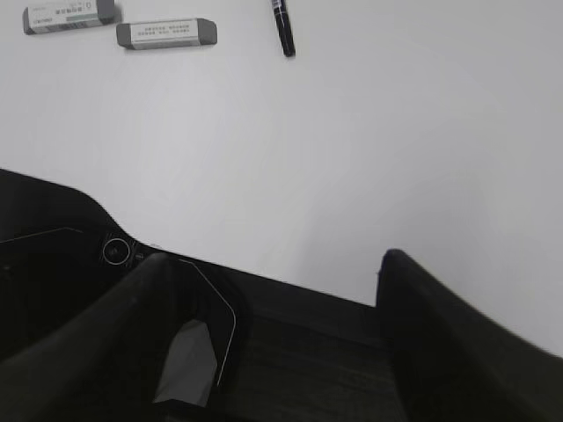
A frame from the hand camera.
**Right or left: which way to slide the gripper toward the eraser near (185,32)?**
Left, as far as I can tell.

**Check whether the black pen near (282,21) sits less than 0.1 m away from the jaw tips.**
No

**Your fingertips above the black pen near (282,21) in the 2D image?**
No.

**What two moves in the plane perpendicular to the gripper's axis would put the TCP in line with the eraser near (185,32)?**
The gripper should go 0.057 m left and 0.052 m up.

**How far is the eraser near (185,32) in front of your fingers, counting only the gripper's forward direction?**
Estimated 0.206 m.

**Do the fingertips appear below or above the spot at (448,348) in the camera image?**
The fingertips appear above the spot at (448,348) in the camera image.

